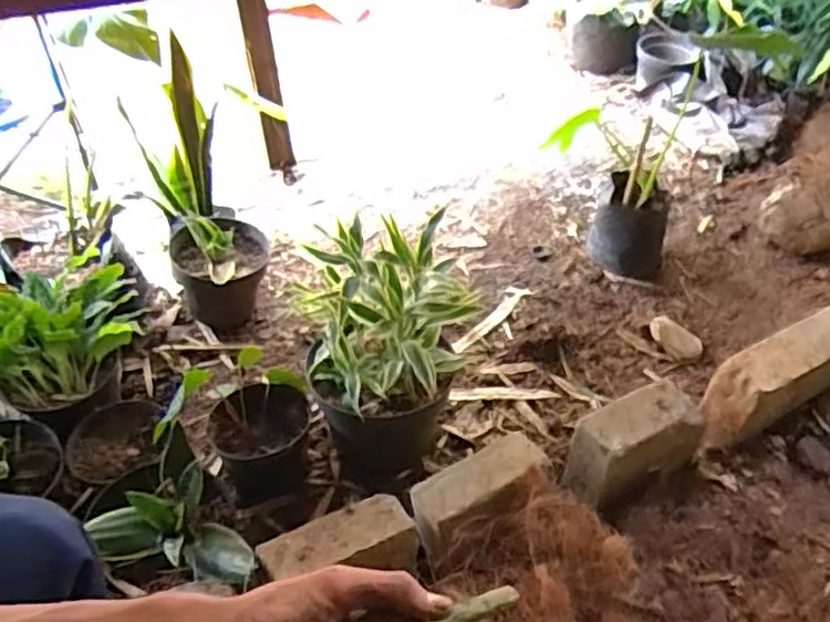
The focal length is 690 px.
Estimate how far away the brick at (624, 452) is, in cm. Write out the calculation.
Edges: (562, 480), (700, 408)
Actual size ≈ 22.0 cm
Size in the image = sqrt((700 - 562)^2 + (480 - 408)^2) = 156 px
Distance = focal length * actual size / size in the image = 690 * 22.0 / 156 = 97.3 cm
